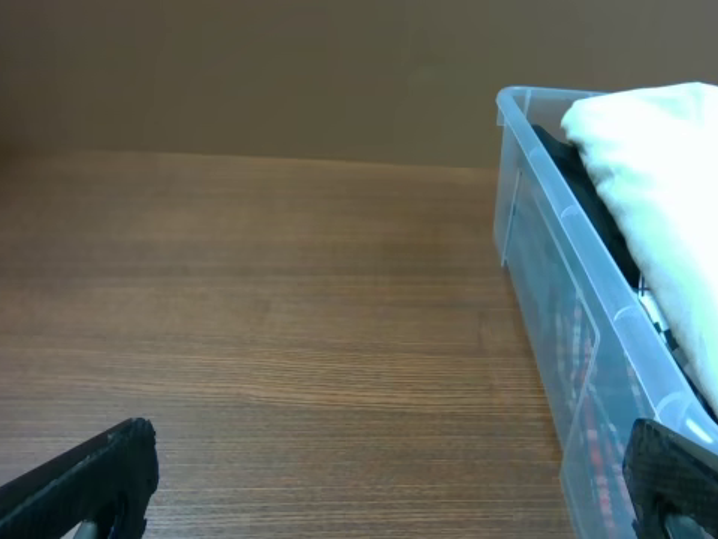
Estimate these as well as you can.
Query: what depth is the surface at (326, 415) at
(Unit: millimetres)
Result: 300 mm
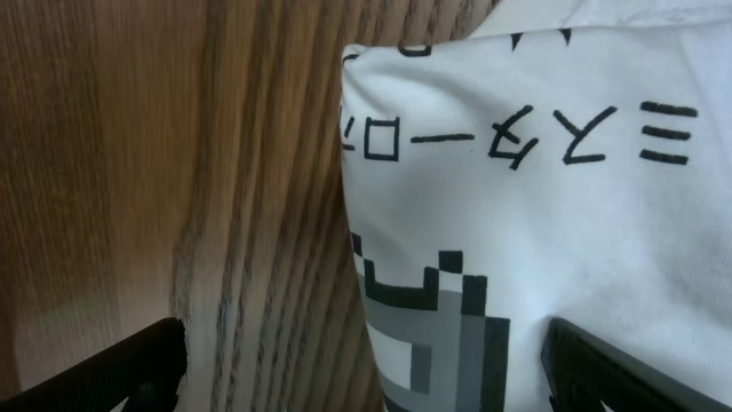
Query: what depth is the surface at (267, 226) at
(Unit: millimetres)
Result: 128 mm
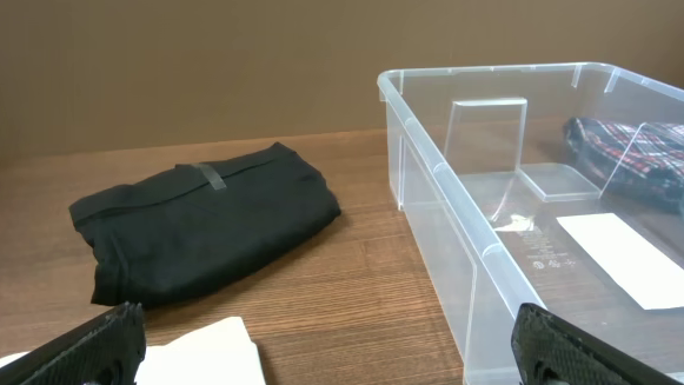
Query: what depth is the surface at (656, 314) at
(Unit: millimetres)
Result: 306 mm
